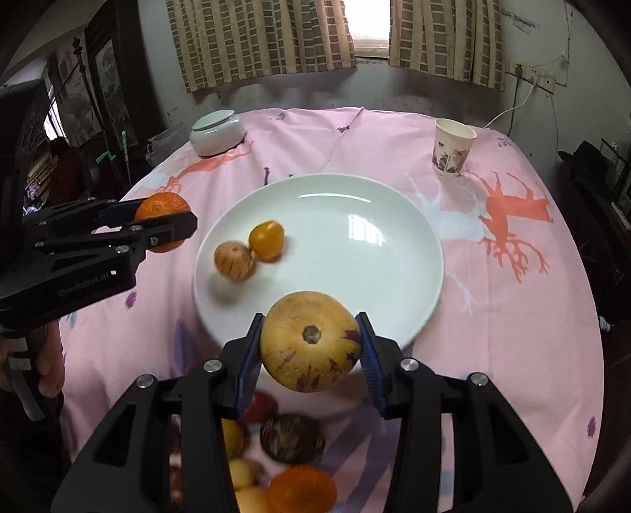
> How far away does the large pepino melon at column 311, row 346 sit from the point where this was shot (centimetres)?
9 cm or so.
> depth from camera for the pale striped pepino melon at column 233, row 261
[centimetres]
Somewhere near 23 cm.
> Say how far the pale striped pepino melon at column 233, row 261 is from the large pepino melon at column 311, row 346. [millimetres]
The distance is about 164 mm.
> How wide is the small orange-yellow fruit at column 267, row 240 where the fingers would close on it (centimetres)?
About 4 cm.
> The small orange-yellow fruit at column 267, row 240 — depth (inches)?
It's roughly 10 in from the lens.
